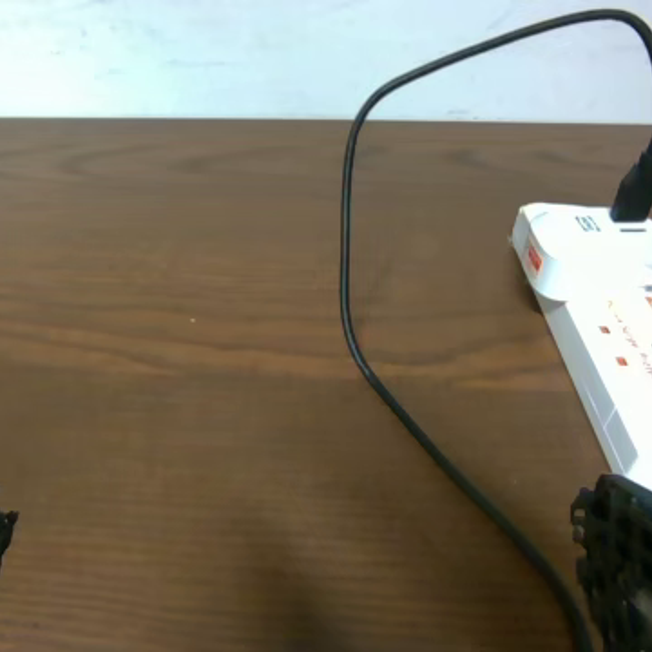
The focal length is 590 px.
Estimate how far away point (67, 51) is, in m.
0.55
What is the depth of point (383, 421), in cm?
27.6
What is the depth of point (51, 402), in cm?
29.3
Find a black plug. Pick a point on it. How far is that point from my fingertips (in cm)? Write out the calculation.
Where the fingertips would meet: at (276, 539), depth ≈ 9.5 cm
Black plug: at (638, 189), depth ≈ 28.8 cm
Forward = object depth - fingertip depth = 28.8 - 9.5 = 19.3 cm
Right of the fingertips ≈ 17.9 cm
Down from the fingertips ≈ -10.1 cm
Total distance = √(forward² + right² + down²) = √(19.3² + 17.9² + (-10.1)²) = 28.2 cm
